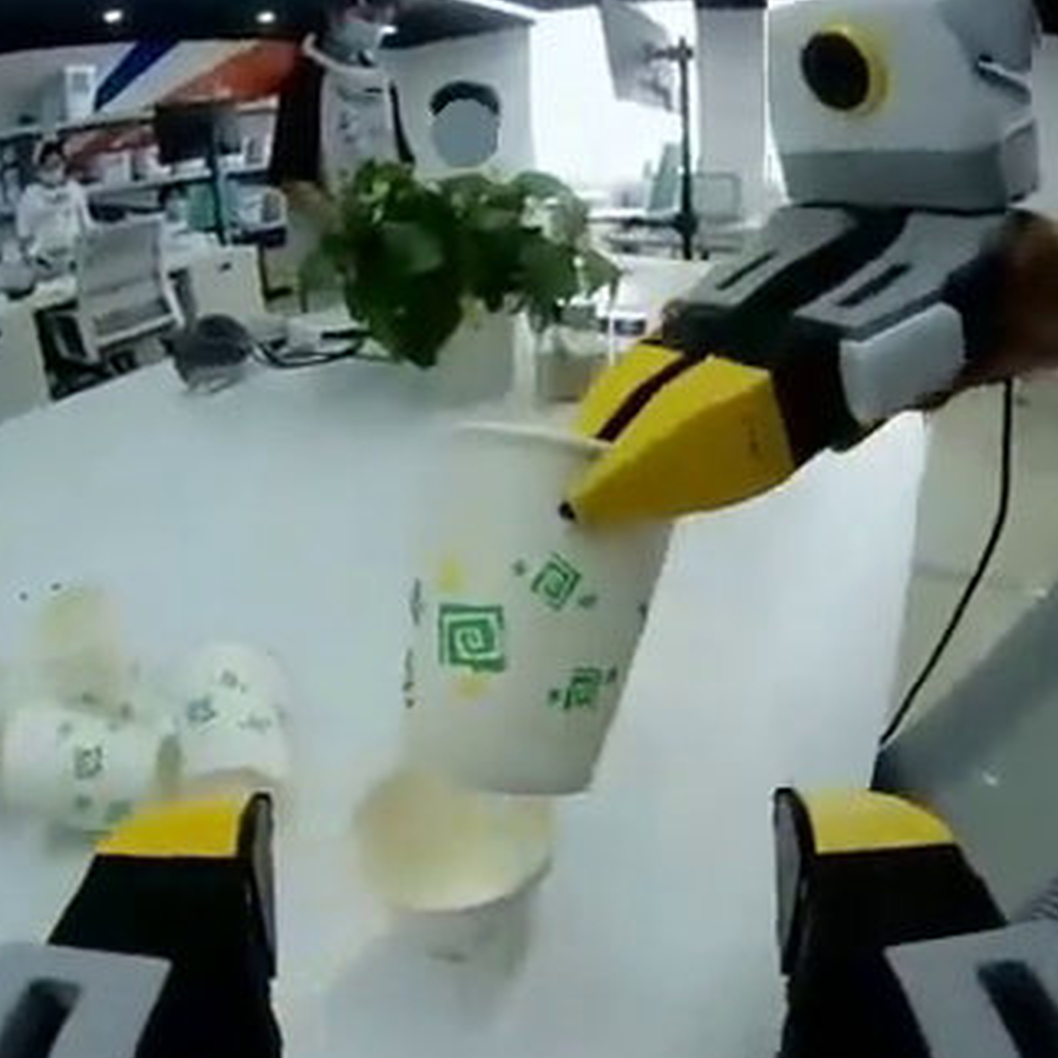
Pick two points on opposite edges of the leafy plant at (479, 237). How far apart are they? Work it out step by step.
Actual size: about 32.1 cm
Edges: (336, 286), (583, 203)
Size in pixels = sqrt((583 - 336)^2 + (286 - 203)^2) = 261 px
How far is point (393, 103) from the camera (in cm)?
169.4
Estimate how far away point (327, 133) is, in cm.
153.0
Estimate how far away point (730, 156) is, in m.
5.18
